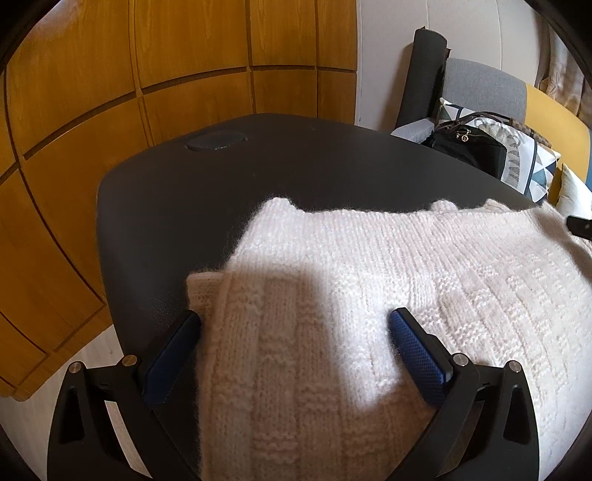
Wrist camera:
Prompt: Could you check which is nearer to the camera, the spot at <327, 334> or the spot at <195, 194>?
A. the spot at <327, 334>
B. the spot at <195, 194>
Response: A. the spot at <327, 334>

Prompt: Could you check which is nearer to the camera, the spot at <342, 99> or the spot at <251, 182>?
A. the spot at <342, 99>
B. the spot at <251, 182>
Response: B. the spot at <251, 182>

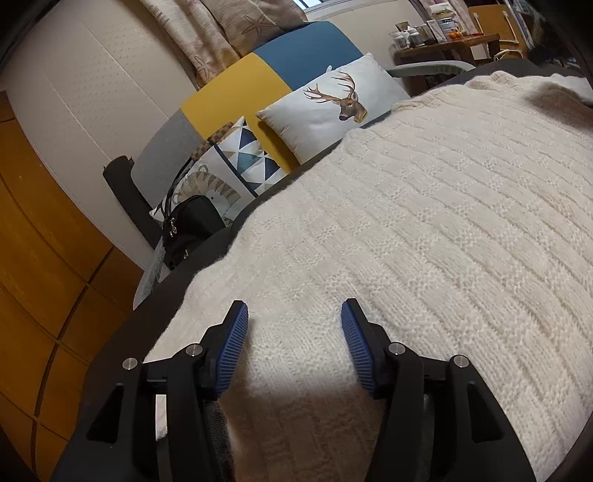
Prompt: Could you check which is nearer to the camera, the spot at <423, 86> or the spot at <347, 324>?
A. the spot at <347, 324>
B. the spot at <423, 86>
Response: A. the spot at <347, 324>

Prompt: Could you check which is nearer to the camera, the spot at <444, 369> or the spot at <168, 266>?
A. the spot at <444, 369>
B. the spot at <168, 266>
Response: A. the spot at <444, 369>

